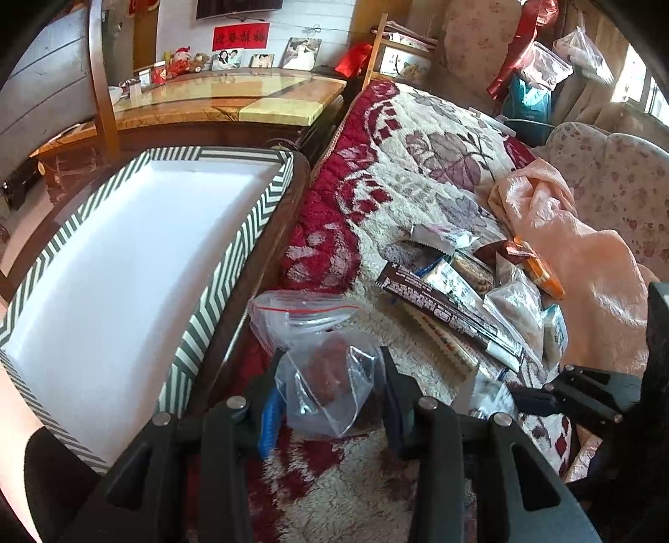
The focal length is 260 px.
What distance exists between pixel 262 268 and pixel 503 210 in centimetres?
45.4

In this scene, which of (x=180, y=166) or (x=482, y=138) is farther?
(x=482, y=138)

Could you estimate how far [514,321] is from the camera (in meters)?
0.176

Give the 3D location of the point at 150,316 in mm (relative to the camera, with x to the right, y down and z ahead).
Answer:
(-135, 21, 157)

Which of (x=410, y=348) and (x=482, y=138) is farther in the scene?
(x=482, y=138)

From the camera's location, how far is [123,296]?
0.530 feet

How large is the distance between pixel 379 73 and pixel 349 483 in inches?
62.70

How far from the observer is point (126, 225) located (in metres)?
0.208

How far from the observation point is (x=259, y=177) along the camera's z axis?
0.277 meters

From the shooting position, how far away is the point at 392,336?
19.5 cm

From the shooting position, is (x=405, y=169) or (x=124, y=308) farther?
(x=405, y=169)

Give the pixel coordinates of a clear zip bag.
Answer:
(330, 389)

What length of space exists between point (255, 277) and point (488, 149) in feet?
1.793

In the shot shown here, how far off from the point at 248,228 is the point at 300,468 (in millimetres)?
172

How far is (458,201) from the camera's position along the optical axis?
0.364 metres

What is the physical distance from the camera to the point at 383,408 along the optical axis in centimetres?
9.2

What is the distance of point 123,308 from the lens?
15.5 cm

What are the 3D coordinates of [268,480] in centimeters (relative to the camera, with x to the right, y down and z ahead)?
(-3.8, 11.5, 12.0)
